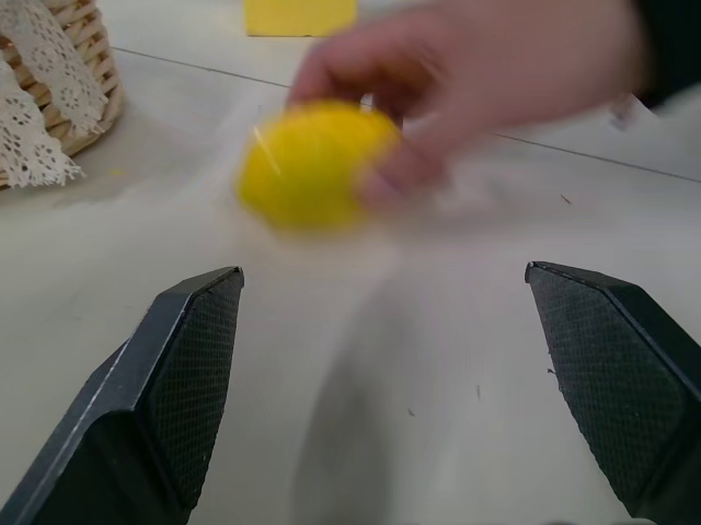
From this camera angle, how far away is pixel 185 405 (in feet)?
0.220

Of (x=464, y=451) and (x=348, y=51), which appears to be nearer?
(x=464, y=451)

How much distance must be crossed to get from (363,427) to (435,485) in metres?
0.025

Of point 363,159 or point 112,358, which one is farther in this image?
point 363,159

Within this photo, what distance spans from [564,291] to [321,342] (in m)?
0.082

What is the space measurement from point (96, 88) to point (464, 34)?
18.1 centimetres

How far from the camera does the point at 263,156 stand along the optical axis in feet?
0.512

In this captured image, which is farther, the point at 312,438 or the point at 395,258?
the point at 395,258

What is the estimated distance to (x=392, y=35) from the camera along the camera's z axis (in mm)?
162

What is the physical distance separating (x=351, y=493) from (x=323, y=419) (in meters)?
0.022

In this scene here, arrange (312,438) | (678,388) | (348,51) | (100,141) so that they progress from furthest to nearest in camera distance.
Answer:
(100,141)
(348,51)
(312,438)
(678,388)

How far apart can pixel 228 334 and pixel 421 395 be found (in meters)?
0.071

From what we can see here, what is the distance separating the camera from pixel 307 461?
0.118 metres

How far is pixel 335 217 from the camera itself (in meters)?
0.163

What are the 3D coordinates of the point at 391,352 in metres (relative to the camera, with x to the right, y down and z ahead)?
(0.016, 0.031, 0.147)

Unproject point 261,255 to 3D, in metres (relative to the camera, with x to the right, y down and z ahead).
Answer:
(-0.035, -0.003, 0.180)

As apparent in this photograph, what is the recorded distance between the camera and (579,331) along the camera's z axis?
0.081 meters

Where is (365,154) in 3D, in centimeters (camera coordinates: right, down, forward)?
(0.7, -3.8, 15.5)

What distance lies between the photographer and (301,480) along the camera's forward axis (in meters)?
0.113

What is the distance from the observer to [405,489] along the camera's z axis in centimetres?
11.4

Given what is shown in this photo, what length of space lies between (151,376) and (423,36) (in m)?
0.147

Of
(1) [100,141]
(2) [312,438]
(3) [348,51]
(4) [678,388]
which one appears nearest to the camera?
(4) [678,388]

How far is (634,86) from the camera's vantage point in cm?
15.0
